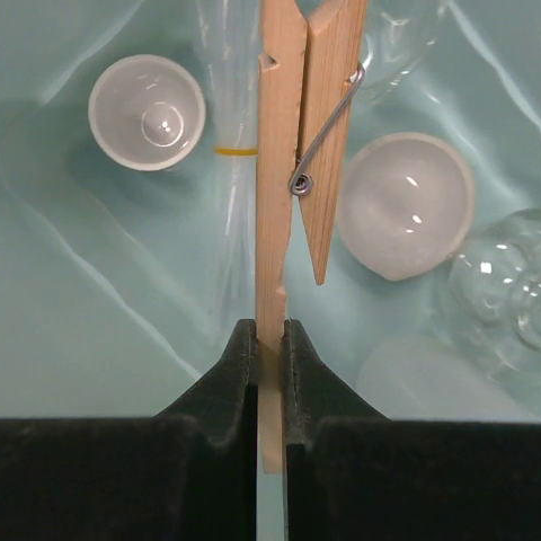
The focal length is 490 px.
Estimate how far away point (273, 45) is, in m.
0.080
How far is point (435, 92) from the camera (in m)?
0.231
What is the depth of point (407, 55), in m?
0.219
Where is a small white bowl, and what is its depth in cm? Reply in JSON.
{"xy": [145, 102], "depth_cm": 19.7}
